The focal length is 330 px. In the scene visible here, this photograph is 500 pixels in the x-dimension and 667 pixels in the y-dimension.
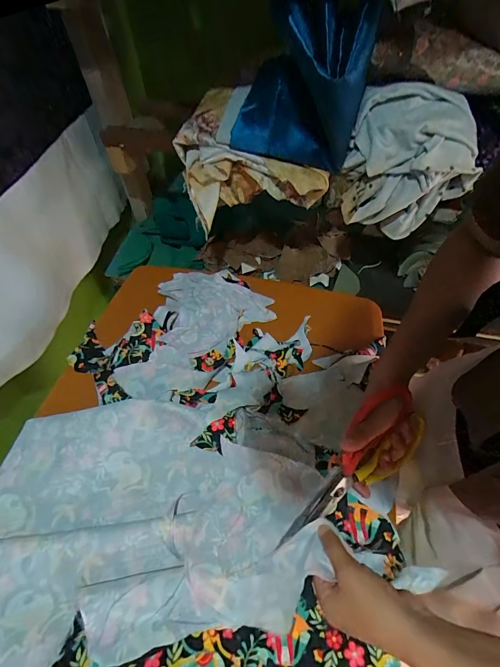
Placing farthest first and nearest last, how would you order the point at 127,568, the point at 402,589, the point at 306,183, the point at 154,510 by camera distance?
1. the point at 306,183
2. the point at 154,510
3. the point at 127,568
4. the point at 402,589

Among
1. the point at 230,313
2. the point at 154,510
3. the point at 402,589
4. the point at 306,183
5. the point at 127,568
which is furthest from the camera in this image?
the point at 230,313

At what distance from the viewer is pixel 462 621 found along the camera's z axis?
1.217 feet

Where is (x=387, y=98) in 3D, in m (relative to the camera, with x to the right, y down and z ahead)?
(0.199, -0.340, 0.480)

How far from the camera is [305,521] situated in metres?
0.354

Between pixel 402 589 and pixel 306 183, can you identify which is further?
pixel 306 183

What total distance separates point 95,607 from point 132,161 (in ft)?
2.422

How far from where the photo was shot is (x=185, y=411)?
421 millimetres

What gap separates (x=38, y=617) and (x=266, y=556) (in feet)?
0.783

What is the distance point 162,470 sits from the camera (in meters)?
0.422

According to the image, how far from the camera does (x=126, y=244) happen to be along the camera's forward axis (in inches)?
31.32

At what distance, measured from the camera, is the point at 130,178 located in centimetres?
73.3

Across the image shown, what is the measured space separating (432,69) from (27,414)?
918 millimetres

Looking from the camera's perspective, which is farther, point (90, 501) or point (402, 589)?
point (90, 501)

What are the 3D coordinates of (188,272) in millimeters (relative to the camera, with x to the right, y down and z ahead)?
(-117, -117, 632)

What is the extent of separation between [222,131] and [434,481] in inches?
21.62

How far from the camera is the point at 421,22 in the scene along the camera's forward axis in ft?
1.391

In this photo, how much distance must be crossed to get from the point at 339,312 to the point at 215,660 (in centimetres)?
47.6

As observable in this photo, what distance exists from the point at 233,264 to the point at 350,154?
0.319 metres

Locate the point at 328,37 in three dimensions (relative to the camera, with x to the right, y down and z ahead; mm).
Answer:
(96, -363, 408)

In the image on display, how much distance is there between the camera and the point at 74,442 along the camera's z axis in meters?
0.421

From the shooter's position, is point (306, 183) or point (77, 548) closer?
point (77, 548)

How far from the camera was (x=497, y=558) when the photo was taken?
1.052 ft
